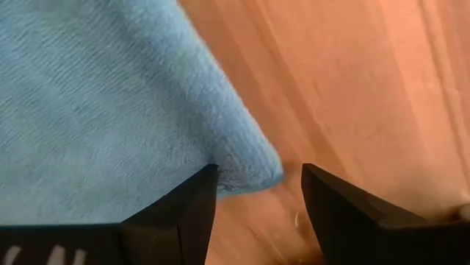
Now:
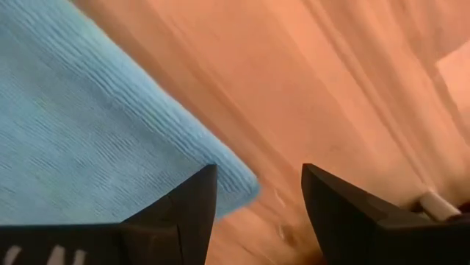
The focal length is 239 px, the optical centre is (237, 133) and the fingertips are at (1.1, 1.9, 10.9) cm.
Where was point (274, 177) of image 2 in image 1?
[308, 156]
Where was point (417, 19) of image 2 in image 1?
out of view
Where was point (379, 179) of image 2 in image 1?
[420, 177]
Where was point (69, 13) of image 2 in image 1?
out of view
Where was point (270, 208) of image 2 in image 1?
[293, 193]
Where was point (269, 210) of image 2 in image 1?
[292, 195]
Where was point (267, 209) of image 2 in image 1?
[290, 193]
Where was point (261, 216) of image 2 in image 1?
[282, 200]
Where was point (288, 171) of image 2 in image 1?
[324, 151]
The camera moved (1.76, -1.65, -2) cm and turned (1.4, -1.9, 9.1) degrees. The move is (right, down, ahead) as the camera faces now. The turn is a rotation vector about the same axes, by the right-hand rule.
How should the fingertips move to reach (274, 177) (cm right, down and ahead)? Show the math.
Match in image 1: (308, 156)
Lens distortion: small
With the camera's turn undone = (308, 156) rotated by (-1.4, 1.9, -9.1) degrees = (320, 150)
Disparity in x = 320 − 274 = 46 px
Pixels from centre = 320 − 237 = 83 px
Depth = (focal length × move right − pixels from centre × move ahead) ÷ disparity = (239 × 1.76 − 83 × (-2)) ÷ 46 = (420.64 − (-166)) ÷ 46 = 586.64 ÷ 46 = 12.8 cm
Right of the camera = (x − centre x) × depth ÷ focal length = (274 − 237) × 12.8 ÷ 239 = 2.0 cm
Down from the camera = (y − centre y) × depth ÷ focal length = (177 − 133) × 12.8 ÷ 239 = 2.4 cm
From the fingertips = (right, down, depth) − fingertips = (2.0, 2.4, 12.8) − (1.1, 1.9, 10.9) = (0.9, 0.5, 1.9) cm
Would closing now pinch that exact spot? no
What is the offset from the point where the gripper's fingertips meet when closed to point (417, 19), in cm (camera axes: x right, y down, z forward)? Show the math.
Match in image 1: out of view, so can't triangulate
Estimated depth ≈ 10.1 cm
Right of the camera = (x − centre x) × depth ÷ focal length = (417 − 237) × 10.1 ÷ 239 = 7.6 cm
Down from the camera = (y − centre y) × depth ÷ focal length = (19 − 133) × 10.1 ÷ 239 = -4.8 cm
From the fingertips = (right, down, depth) − fingertips = (7.6, -4.8, 10.1) − (1.1, 1.9, 10.9) = (6.5, -6.7, -0.8) cm
Would closing now pinch that exact spot? no
